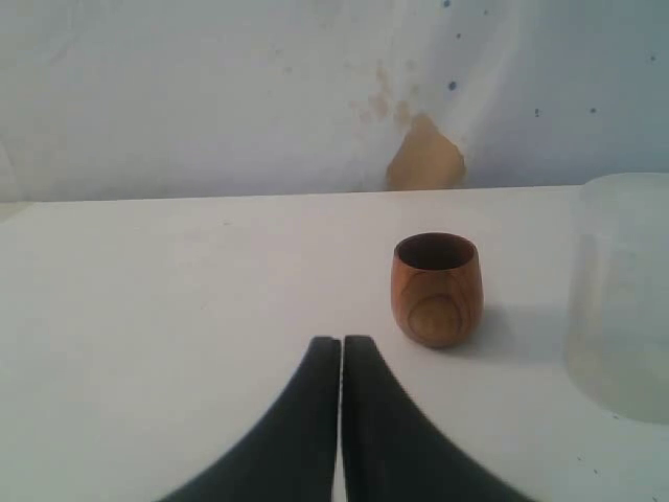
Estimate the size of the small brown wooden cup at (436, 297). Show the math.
Actual span: about 9.5 cm
Opposite edges: (436, 233), (436, 347)
Span in pixels = 347 - 233 = 114 px
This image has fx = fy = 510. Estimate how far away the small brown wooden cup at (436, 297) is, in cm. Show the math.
Depth = focal length * actual span / span in pixels = 510 * 9.5 / 114 = 42.5 cm
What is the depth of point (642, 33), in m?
0.642
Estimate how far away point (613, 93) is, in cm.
67.7
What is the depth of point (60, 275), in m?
0.598
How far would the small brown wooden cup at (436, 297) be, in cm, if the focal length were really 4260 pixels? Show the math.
Depth = focal length * actual span / span in pixels = 4260 * 9.5 / 114 = 355.0 cm
